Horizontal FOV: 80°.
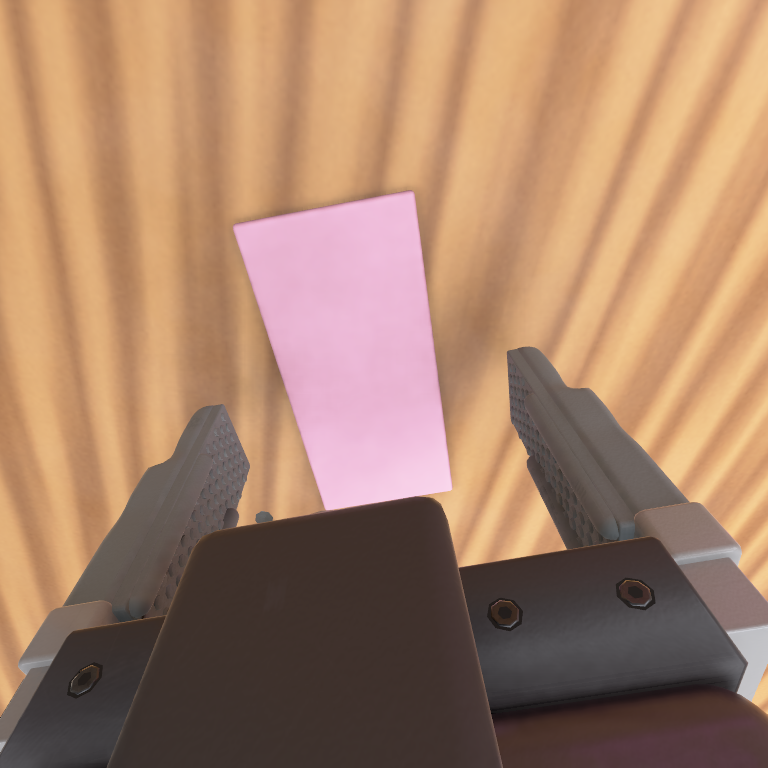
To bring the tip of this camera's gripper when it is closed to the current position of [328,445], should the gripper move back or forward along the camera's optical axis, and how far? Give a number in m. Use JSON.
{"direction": "forward", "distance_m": 0.035}

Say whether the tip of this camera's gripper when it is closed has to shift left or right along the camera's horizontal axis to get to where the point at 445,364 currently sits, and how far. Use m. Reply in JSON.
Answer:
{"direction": "right", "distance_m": 0.029}

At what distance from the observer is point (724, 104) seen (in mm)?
139

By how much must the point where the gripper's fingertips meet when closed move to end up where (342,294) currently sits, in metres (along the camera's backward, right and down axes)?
(-0.002, -0.010, -0.041)

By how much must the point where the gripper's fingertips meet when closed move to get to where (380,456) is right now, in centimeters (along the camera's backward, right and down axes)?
(-3.9, 0.3, 2.2)

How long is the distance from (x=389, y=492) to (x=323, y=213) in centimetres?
12.2

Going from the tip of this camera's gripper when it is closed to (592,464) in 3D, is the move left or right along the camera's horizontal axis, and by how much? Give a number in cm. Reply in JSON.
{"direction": "right", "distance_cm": 4.9}

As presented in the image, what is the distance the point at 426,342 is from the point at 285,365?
0.054 metres

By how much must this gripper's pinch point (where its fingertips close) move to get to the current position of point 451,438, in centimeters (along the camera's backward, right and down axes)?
(-3.9, 3.4, 1.4)

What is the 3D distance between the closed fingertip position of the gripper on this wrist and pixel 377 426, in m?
0.032

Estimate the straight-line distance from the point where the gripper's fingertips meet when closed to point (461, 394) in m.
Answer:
0.046

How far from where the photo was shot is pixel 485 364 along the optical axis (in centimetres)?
18.0

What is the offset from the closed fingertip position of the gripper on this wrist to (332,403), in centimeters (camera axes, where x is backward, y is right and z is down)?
(-2.4, -1.6, -0.2)

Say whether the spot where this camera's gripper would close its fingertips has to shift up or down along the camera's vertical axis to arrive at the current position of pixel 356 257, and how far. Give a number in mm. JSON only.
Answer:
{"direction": "up", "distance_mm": 52}

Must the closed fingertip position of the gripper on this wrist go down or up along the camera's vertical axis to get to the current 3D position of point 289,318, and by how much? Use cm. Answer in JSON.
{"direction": "up", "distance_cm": 3.3}

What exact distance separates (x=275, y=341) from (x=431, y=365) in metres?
0.059

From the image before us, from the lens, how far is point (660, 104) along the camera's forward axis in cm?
13.8

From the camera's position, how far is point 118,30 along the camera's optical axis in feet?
0.405

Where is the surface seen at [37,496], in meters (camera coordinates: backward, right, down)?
(-0.203, -0.154, 0.050)

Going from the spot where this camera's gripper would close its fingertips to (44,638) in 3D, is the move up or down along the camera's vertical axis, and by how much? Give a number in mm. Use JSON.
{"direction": "down", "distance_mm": 37}
